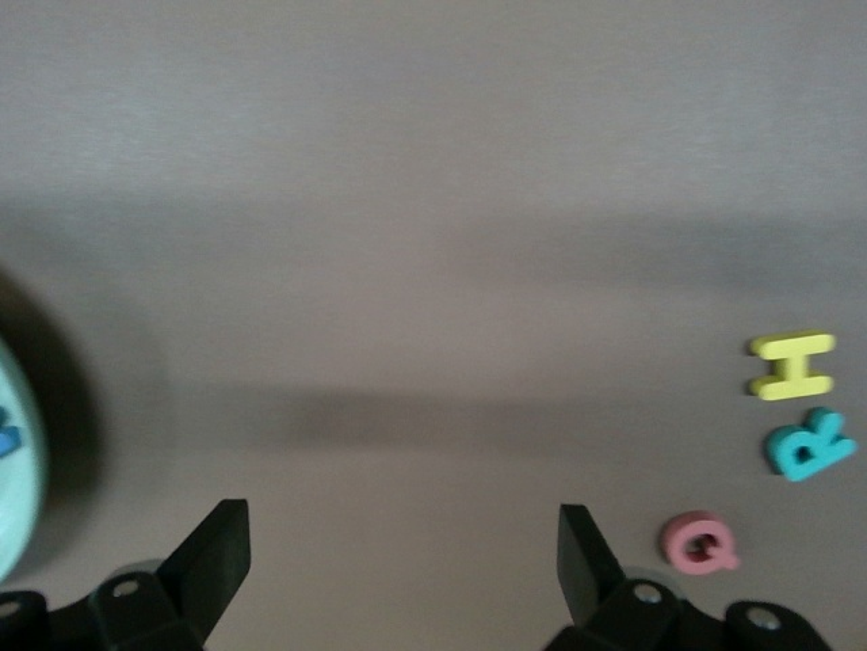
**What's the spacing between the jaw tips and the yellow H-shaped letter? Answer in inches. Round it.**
about 8 inches

